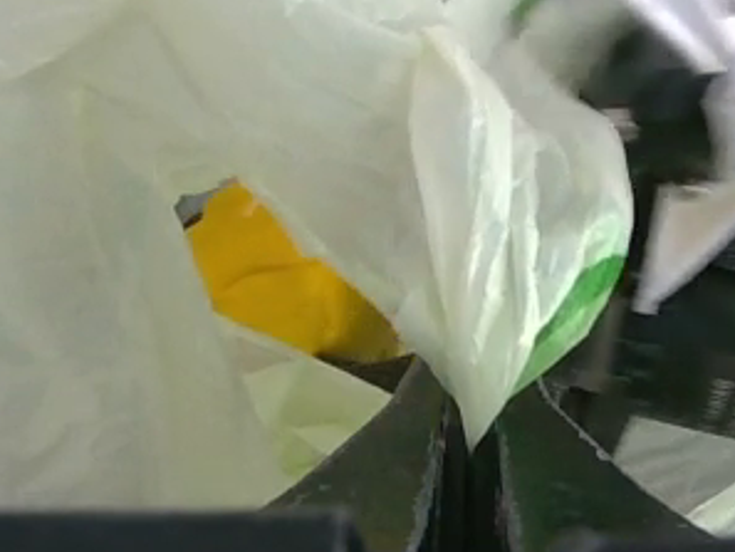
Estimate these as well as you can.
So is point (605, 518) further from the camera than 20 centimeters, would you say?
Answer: no
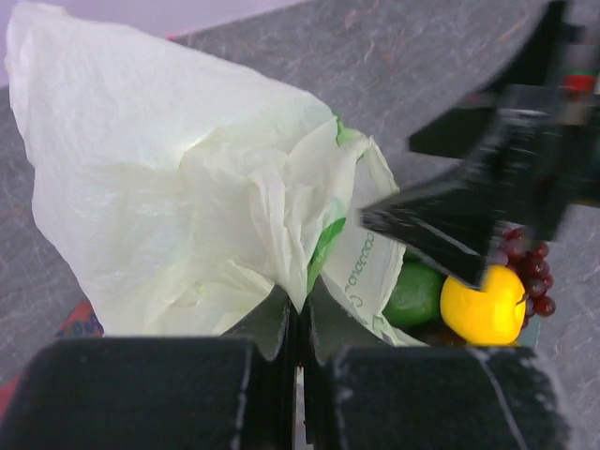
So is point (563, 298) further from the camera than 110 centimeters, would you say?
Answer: no
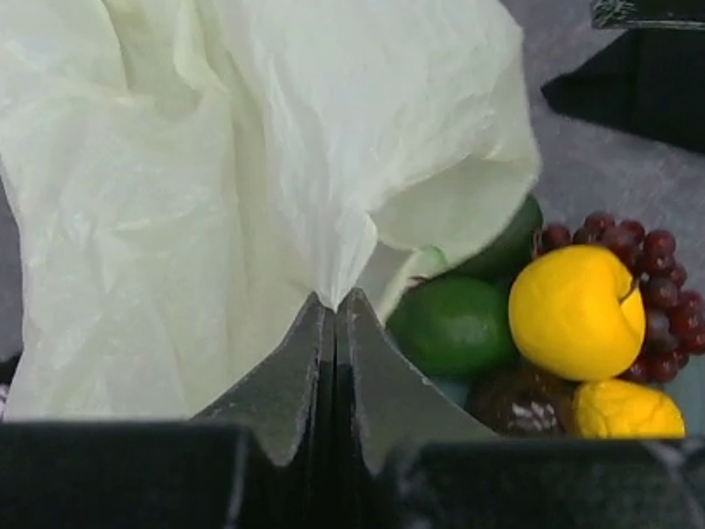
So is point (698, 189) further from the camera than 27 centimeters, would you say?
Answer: yes
